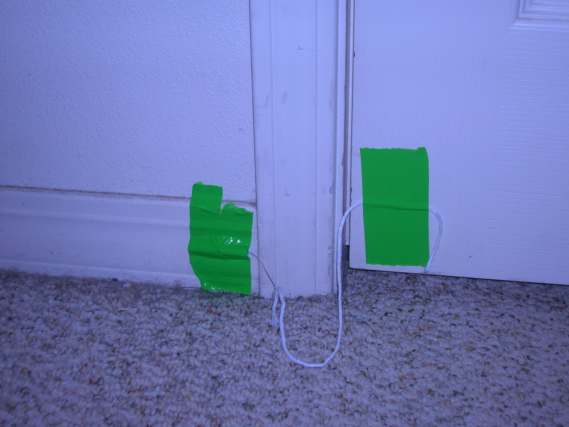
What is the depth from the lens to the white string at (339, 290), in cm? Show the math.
Edges: (282, 346), (432, 207)
Physical size across the line of sight ≈ 14.6 cm
Size in the image = sqrt((432 - 282)^2 + (346 - 207)^2) = 205 px
Focal length ≈ 950 px
Distance from the camera = focal length * physical size / size in the image = 950 * 14.6 / 205 = 67.7 cm
